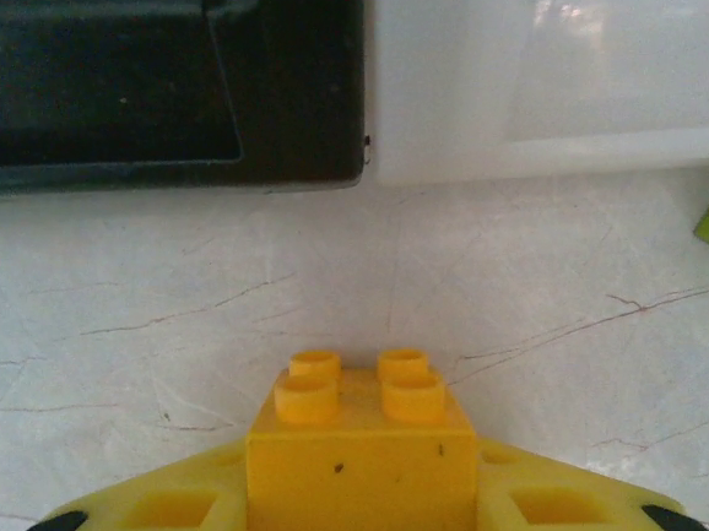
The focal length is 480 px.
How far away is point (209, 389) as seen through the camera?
9.6 cm

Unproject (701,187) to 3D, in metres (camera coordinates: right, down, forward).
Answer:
(0.068, -0.015, 0.094)

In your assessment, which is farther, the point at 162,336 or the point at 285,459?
the point at 162,336

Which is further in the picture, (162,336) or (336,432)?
(162,336)

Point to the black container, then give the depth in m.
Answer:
(156, 80), 0.052 m

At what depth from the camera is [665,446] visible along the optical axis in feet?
0.32

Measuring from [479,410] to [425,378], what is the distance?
2.7cm

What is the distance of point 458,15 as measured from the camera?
0.05 m

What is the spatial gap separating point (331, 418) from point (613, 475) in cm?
6.7

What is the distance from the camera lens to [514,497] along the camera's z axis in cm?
6.6

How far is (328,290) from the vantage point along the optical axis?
0.10 meters

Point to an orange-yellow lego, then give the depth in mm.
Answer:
(362, 448), 65 mm

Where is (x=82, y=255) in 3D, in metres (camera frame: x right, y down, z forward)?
(-0.053, -0.002, 0.094)

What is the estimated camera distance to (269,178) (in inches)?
2.41

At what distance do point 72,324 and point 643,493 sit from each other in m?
0.10

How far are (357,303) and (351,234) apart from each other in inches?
0.53

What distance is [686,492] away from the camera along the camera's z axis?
98mm

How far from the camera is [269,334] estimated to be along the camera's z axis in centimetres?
9.5

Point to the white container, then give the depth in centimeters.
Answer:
(561, 80), 5.3 centimeters

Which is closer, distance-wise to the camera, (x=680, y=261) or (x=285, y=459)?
(x=285, y=459)
